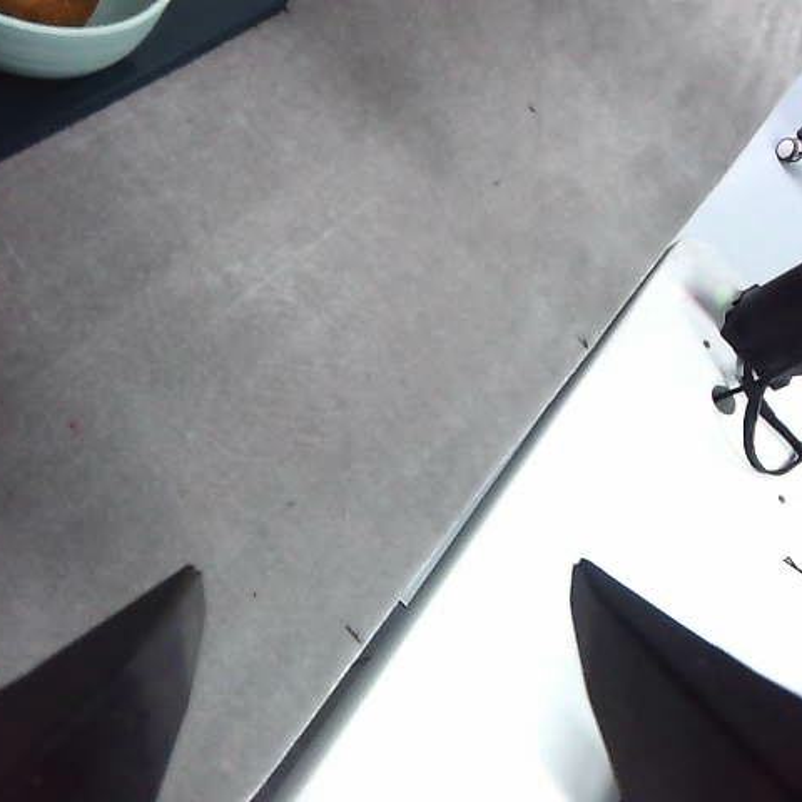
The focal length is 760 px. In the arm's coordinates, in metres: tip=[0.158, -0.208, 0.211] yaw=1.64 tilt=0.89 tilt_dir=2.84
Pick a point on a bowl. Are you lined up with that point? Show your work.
Bowl: pixel (15, 45)
Going straight down, the gripper lands at: (183, 688)
Error right in the image ≈ -0.097 m
Error up in the image ≈ 0.213 m
Image right, in the arm's axes = (cos(yaw), sin(yaw)) = (cos(1.64), sin(1.64)) = (-0.069, 0.998)
Image up, in the arm's axes = (-sin(yaw), cos(yaw)) = (-0.998, -0.069)
Move = error right * image right + error up * image up = -0.097 * (-0.069, 0.998) + 0.213 * (-0.998, -0.069) = (-0.206, -0.112) m
Goal = tip + move = (0.158, -0.208) + (-0.206, -0.112) = (-0.048, -0.320) m
Distance to move = sqrt((-0.206)^2 + (-0.112)^2) = 0.234 m
Lined up (within 0.02 m)? 0.234 >= 0.02, so no
